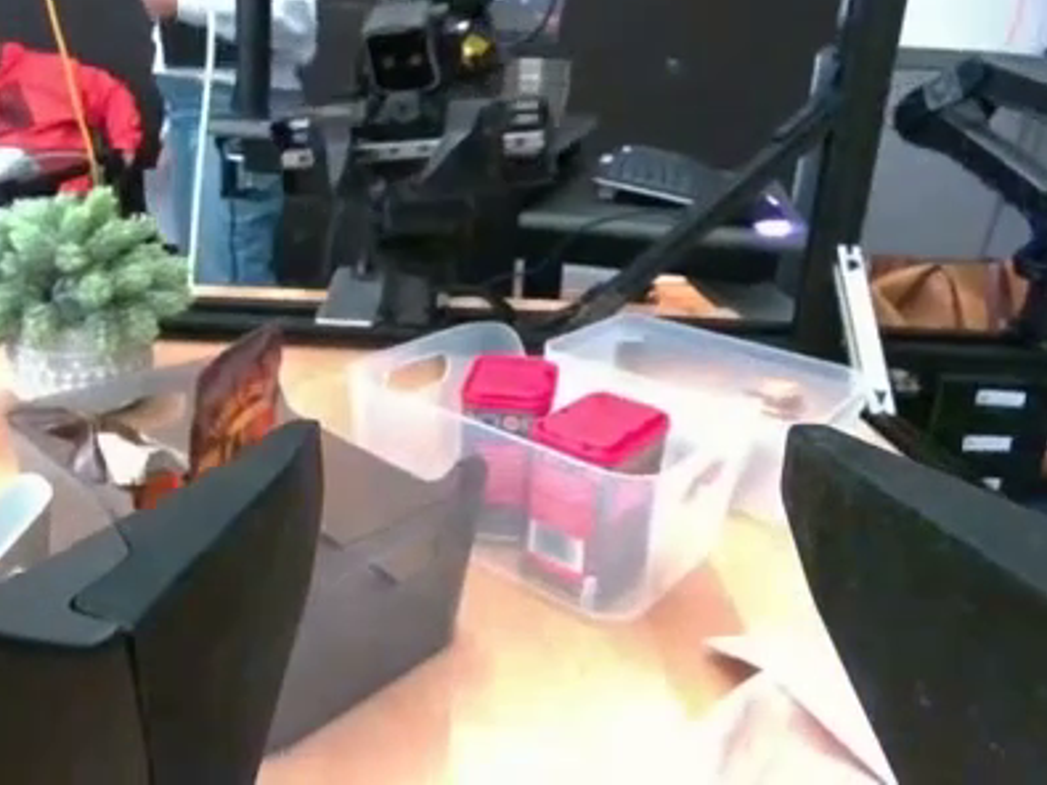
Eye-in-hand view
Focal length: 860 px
What's the z-distance of the red spice container at [592, 494] from the camera, in feet? Just the number. 1.3
Does the red spice container at [592, 494] have a width larger than 0.09 feet? Yes
I need the length of the red spice container at [592, 494]. (Unit: feet) Just the number. 0.3
how far away is the cloth at [3, 107] from the camera in this shot
(Unit: feet) Just the number. 8.1
